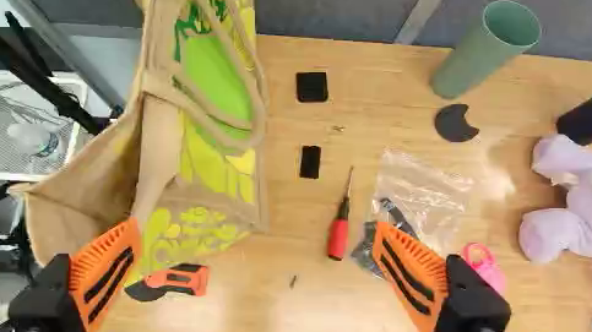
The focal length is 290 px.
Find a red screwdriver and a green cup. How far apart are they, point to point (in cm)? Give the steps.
Red screwdriver: pixel (340, 230), depth ~ 47.9 cm
Green cup: pixel (487, 48), depth ~ 44.1 cm
Difference in the image plane ~ 35.7 cm
Depth difference = 47.9 - 44.1 = 3.8 cm
Total distance = sqrt(difference in the image plane**2 + depth difference**2) = sqrt(35.7**2 + 3.8**2) = 35.9 cm
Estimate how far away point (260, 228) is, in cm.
48.6
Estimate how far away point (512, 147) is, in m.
0.545
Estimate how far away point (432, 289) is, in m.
0.123
